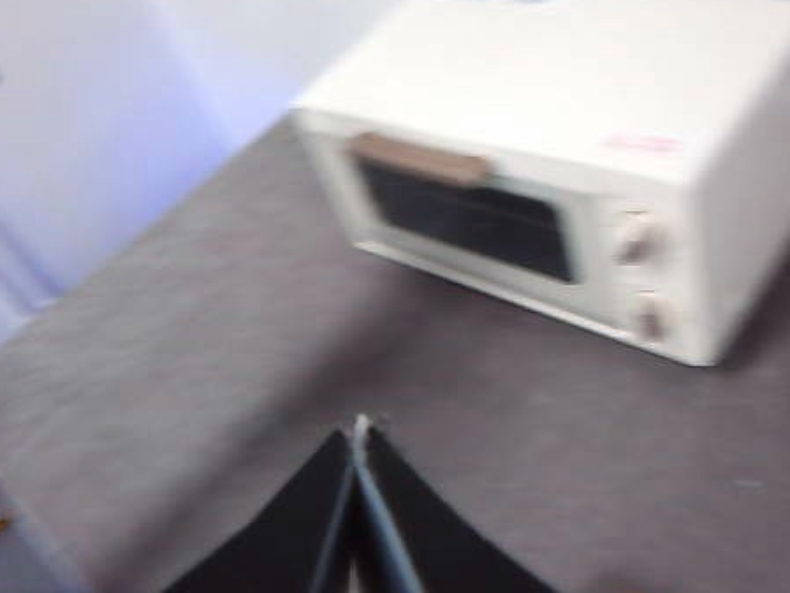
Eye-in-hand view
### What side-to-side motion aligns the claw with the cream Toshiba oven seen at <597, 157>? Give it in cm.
15.3 centimetres right

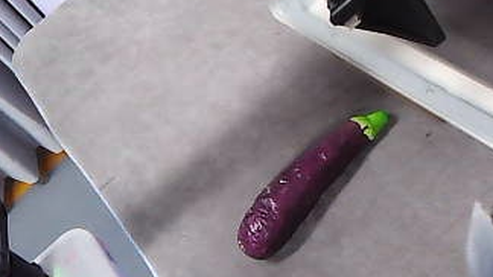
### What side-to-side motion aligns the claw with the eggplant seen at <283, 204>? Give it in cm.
3.4 centimetres right

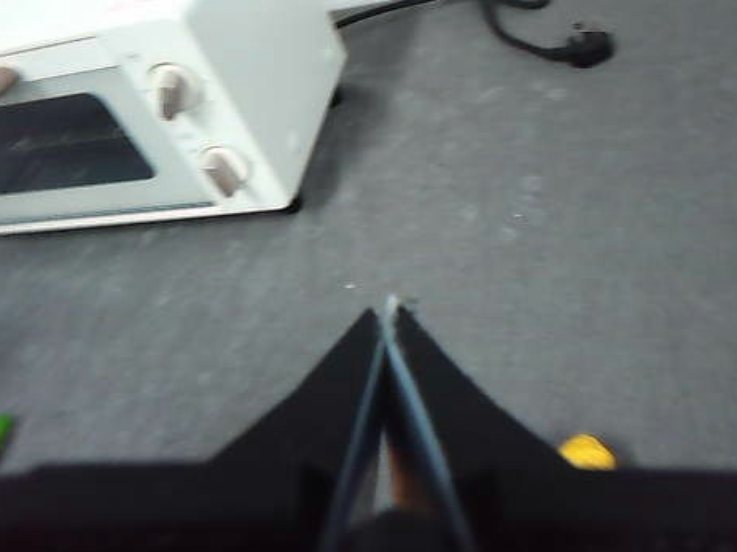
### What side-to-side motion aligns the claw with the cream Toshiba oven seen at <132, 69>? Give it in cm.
17.0 centimetres left

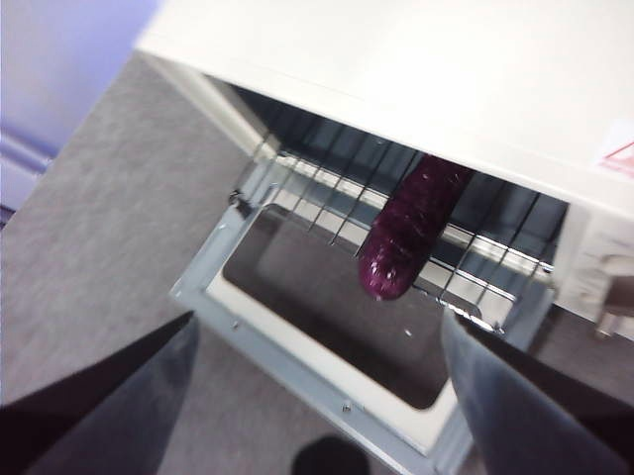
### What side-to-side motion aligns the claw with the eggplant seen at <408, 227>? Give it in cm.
5.3 centimetres right

